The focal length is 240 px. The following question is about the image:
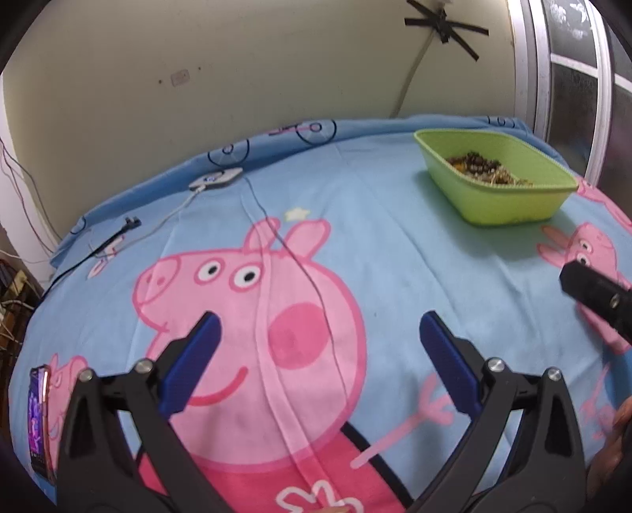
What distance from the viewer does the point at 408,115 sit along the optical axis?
402mm

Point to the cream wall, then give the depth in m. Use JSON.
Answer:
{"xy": [237, 79], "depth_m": 0.317}

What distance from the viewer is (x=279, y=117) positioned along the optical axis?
1.232 feet

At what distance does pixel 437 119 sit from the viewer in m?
0.372

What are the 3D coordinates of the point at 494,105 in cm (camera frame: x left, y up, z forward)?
(-42.1, 34.6, 39.1)

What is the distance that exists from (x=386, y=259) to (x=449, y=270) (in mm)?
51

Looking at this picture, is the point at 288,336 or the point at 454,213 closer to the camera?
the point at 288,336

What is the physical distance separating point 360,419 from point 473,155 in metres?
0.322

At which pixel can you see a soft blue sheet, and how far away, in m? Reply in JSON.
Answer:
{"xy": [395, 252], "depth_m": 0.188}

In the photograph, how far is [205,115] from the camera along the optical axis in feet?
1.127

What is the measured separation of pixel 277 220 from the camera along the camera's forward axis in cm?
25.1

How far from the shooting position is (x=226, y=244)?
0.236m

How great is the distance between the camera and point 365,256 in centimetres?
19.0

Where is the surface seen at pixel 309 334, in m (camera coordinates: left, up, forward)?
(0.006, -0.054, 0.148)

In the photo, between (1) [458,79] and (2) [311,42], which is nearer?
(2) [311,42]

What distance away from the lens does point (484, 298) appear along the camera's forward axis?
0.138 m

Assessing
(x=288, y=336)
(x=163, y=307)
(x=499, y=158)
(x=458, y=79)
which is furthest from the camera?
(x=458, y=79)

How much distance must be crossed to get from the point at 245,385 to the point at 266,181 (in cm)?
27.5

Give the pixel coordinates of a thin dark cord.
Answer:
(306, 273)

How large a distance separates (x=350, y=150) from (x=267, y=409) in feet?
1.184

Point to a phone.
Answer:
(38,418)
